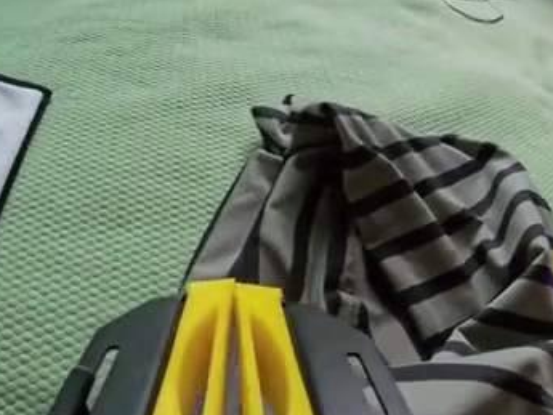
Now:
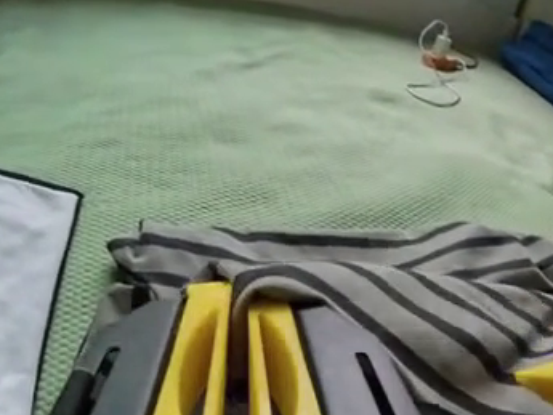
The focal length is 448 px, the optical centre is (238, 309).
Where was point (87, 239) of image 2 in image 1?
[49, 139]
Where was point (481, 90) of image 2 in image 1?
[529, 12]
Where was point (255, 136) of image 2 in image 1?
[255, 34]
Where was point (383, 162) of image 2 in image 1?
[397, 71]
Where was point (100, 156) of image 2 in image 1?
[78, 51]
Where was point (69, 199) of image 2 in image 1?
[34, 96]
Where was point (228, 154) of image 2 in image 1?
[219, 51]
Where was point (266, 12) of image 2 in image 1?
out of view
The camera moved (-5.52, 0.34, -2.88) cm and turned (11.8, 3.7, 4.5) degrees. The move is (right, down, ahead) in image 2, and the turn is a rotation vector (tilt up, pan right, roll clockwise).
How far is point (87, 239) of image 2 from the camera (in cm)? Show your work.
Match in image 1: (49, 139)
Lens distortion: too large to triangulate
Depth ≈ 36.8 cm
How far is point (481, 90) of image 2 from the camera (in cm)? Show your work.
Match in image 1: (529, 12)
Lens distortion: too large to triangulate
Depth ≈ 96.6 cm
